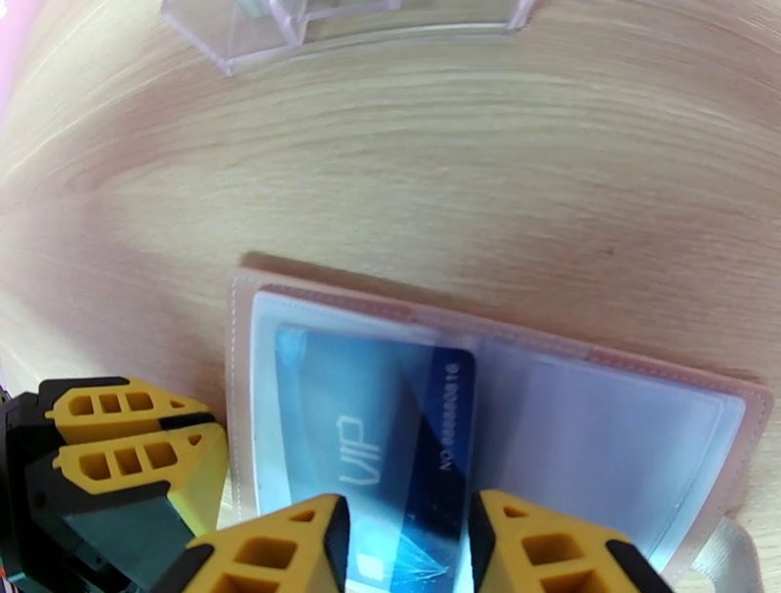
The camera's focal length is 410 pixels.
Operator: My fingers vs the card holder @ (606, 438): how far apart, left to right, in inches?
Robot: For the card holder @ (606, 438): 1.9 in right.
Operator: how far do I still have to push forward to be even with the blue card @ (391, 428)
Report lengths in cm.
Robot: 1.6 cm ahead.
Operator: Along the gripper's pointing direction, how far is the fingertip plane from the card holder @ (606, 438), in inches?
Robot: The card holder @ (606, 438): 0.2 in.
